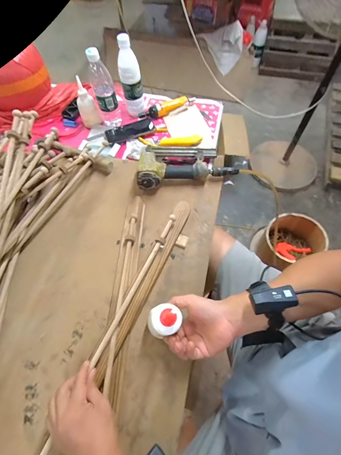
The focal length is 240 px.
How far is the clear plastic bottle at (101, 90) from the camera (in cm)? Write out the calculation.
Edge pixels: (89, 46), (116, 125)
True size ≈ 25.5 cm
Size in pixels = √((116 − 89)² + (125 − 46)²) = 83 px
Depth = focal length × true size / size in pixels = 240 × 25.5 / 83 = 73.7 cm
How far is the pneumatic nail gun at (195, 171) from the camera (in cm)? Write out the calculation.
Edge pixels: (139, 157), (238, 173)
True size ≈ 28.9 cm
Size in pixels = √((238 − 139)² + (173 − 157)²) = 100 px
Depth = focal length × true size / size in pixels = 240 × 28.9 / 100 = 69.4 cm
